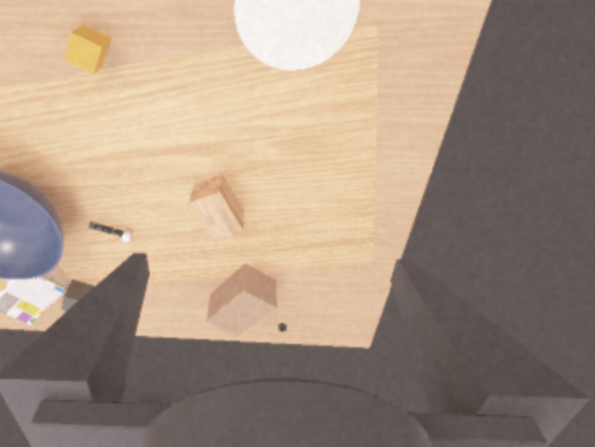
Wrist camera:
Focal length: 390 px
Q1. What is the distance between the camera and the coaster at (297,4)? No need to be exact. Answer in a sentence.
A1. Seen from the camera, the coaster at (297,4) lies at a depth of 30 centimetres.

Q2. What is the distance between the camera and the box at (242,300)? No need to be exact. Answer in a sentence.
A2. Seen from the camera, the box at (242,300) lies at a depth of 49 centimetres.

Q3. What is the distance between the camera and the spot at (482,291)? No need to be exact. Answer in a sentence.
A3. Seen from the camera, the spot at (482,291) lies at a depth of 194 centimetres.

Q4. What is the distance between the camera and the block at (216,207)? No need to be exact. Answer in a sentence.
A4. Seen from the camera, the block at (216,207) lies at a depth of 40 centimetres.

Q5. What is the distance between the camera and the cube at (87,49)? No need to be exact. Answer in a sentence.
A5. Seen from the camera, the cube at (87,49) lies at a depth of 28 centimetres.

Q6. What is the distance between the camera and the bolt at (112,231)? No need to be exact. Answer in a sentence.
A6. Seen from the camera, the bolt at (112,231) lies at a depth of 44 centimetres.

